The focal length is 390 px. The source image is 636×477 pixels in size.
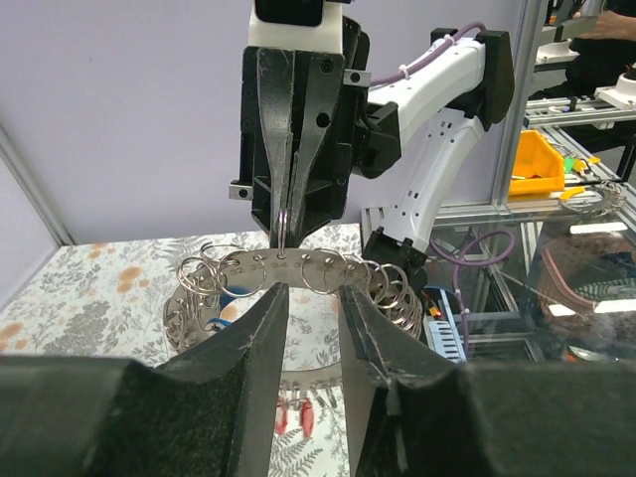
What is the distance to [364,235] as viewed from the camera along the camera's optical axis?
812 mm

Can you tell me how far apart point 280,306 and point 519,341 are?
550 millimetres

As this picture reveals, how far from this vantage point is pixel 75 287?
77.8cm

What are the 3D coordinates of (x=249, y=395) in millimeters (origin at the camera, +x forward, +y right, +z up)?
(70, -13, -28)

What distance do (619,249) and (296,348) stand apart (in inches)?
23.90

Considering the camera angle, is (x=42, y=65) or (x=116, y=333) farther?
(x=42, y=65)

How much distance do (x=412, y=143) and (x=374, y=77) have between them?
16.1 centimetres

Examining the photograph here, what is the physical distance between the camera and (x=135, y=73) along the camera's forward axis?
28.33 inches

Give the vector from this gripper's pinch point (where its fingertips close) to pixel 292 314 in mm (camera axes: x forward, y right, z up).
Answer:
(505, -43, -101)

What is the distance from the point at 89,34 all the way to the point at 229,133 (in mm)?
290

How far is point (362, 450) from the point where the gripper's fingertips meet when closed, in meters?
0.080

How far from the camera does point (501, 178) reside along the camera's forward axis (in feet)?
2.636

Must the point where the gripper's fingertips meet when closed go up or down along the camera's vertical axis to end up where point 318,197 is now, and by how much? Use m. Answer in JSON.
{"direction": "up", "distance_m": 0.048}

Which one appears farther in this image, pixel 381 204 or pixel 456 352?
pixel 381 204

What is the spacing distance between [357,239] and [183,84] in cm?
45.3

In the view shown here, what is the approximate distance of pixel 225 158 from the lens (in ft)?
2.686

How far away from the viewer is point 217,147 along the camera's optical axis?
2.642 feet

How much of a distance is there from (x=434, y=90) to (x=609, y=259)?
19.64 inches

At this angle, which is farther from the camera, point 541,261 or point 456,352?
point 541,261

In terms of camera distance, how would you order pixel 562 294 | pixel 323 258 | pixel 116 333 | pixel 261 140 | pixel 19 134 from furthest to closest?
pixel 19 134 → pixel 116 333 → pixel 562 294 → pixel 261 140 → pixel 323 258

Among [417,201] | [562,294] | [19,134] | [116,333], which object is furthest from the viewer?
[19,134]

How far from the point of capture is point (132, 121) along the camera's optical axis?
0.777 meters

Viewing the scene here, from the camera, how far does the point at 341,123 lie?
9.82 inches

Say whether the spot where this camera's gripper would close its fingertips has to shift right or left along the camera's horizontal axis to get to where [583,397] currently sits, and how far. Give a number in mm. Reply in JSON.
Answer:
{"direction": "right", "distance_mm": 26}

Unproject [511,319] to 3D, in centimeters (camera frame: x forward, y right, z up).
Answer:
(59.6, 29.6, -11.8)

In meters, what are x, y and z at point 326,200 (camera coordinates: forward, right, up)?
(0.250, 0.004, 0.028)

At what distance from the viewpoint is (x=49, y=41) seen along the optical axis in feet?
2.268
